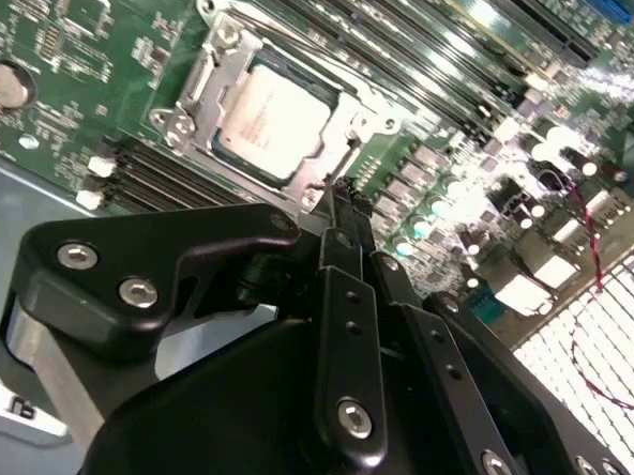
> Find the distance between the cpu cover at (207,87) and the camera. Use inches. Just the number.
7.3
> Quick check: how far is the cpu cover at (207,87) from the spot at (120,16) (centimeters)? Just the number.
4.6
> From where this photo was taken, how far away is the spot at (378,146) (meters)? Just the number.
0.205
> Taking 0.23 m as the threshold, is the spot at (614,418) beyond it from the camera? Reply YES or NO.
NO.
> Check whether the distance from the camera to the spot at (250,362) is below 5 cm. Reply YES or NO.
NO.
